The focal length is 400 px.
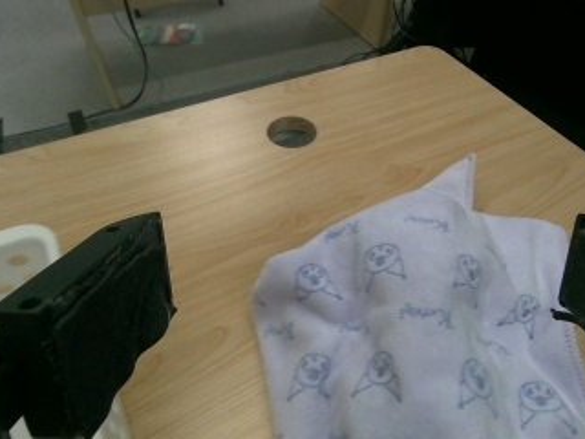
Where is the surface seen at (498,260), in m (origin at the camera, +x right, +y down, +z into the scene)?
(0.126, 0.025, 0.233)

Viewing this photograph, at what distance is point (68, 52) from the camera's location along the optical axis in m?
1.78

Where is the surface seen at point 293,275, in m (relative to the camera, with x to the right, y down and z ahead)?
(0.001, 0.033, 0.237)

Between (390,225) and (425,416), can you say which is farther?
(390,225)

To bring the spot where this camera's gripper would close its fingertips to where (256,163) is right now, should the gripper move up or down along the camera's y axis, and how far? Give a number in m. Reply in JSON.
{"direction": "up", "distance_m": 0.058}

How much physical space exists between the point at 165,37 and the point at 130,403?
1.94 metres

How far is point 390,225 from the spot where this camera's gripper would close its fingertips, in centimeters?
12.5

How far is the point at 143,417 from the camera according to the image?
0.23m

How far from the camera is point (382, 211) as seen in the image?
0.24 meters

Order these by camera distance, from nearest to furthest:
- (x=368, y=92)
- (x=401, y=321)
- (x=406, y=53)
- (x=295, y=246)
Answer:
(x=401, y=321)
(x=295, y=246)
(x=368, y=92)
(x=406, y=53)

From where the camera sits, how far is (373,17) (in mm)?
1763

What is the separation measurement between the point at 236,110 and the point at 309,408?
0.31 metres

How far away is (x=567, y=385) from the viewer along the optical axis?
202 mm

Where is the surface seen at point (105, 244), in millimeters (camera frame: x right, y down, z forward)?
(-34, 4, 74)

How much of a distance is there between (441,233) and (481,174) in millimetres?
169

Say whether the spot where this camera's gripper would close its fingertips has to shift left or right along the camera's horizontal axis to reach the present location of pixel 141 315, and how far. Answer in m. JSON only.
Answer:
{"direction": "left", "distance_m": 0.048}

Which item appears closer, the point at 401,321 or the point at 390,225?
the point at 401,321

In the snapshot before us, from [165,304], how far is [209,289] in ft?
0.65

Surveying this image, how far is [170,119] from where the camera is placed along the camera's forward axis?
1.342 feet

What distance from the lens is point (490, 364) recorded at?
0.635ft

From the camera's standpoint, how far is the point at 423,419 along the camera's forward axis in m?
0.17

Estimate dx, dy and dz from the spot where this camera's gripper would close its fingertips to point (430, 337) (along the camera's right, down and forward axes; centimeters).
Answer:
(4.8, 5.1, 7.5)

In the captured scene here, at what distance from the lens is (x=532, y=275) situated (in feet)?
0.78

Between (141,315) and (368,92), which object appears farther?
(368,92)

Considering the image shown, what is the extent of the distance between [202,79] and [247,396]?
157.9 cm

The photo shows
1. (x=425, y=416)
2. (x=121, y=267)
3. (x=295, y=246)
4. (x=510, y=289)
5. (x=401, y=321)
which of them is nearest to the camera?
(x=121, y=267)

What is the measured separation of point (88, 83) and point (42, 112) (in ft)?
0.72
